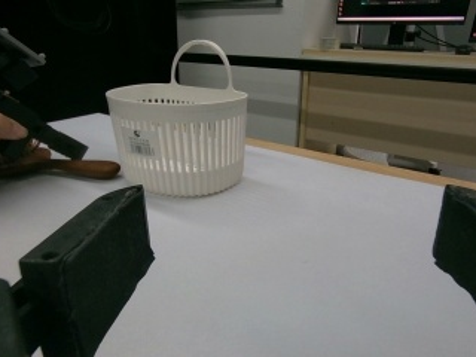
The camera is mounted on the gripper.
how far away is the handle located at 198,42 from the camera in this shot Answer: The handle located at 198,42 sits about 36.6 cm away.
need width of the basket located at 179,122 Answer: That'd be about 14.3 cm.
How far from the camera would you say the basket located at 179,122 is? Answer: I'd estimate 30.7 cm.
